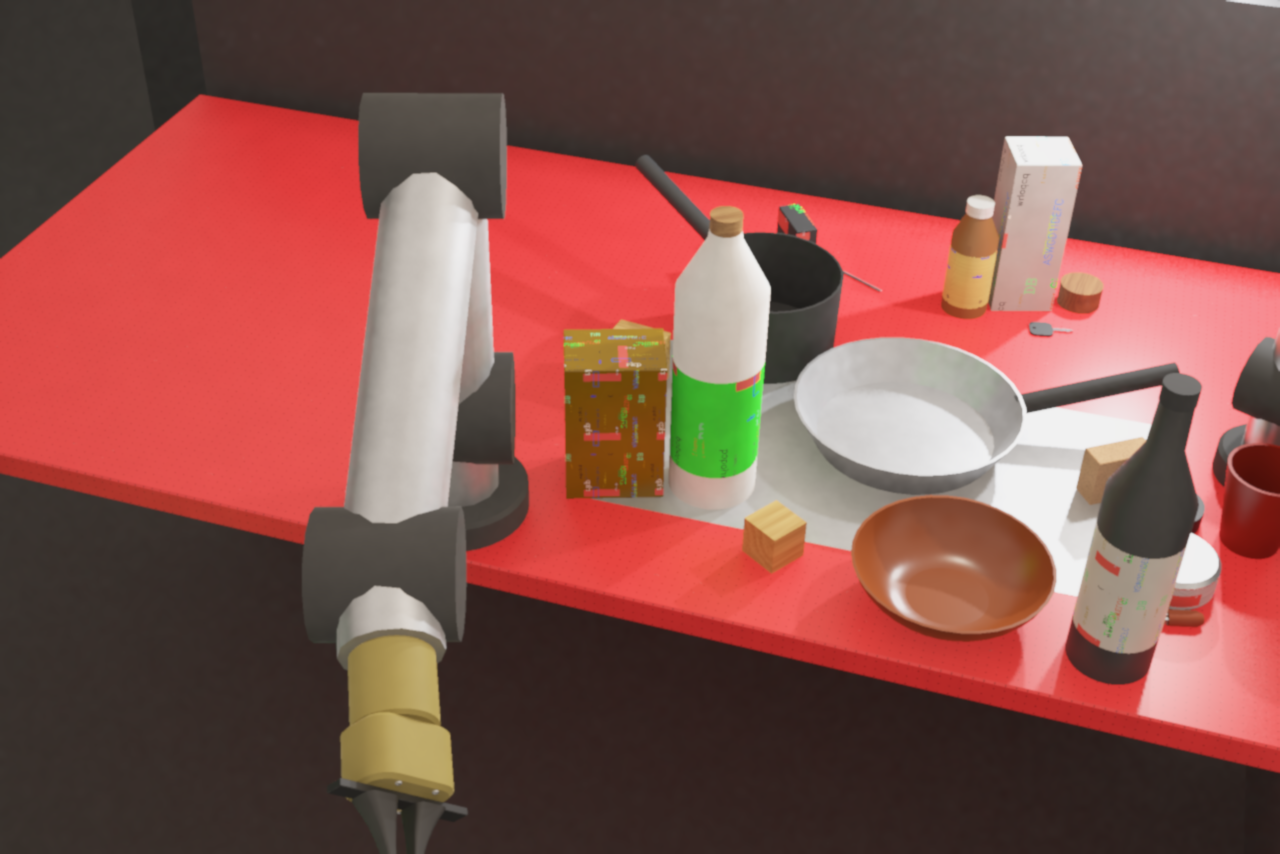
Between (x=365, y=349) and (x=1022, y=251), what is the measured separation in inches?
34.24

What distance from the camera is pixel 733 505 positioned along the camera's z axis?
1590mm

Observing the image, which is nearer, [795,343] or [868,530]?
[868,530]

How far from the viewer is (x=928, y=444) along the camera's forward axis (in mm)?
1669

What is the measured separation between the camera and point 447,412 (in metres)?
1.268

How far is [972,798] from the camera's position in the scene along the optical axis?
2.316 metres

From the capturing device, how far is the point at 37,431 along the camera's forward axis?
1668 millimetres

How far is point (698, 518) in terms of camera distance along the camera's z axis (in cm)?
157.5

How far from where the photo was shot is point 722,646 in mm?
2551

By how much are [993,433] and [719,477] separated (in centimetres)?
32.2

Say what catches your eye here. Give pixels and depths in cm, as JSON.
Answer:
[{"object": "pan", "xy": [928, 411], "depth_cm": 171.4}, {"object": "bottle", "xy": [718, 368], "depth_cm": 148.1}]

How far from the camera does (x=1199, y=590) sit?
146.4cm

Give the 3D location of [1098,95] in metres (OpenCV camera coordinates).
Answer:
(0.556, -0.402, 1.932)

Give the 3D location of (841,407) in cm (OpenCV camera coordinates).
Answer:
(21.7, -2.1, 171.8)

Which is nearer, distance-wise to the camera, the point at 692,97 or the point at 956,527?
the point at 956,527

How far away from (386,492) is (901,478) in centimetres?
57.1

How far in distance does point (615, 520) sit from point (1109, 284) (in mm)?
743

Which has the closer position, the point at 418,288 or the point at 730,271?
the point at 418,288
